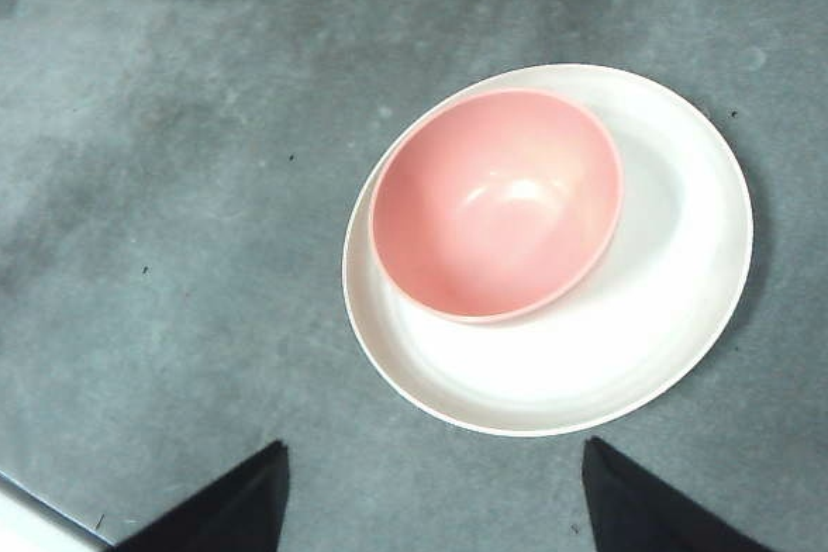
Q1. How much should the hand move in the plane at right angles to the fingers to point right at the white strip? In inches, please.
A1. 9.6 left, 7.6 down

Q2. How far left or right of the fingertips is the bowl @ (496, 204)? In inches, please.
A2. 1.4 right

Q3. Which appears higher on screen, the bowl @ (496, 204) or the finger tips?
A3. the bowl @ (496, 204)

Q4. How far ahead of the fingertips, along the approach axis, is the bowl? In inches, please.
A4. 9.7

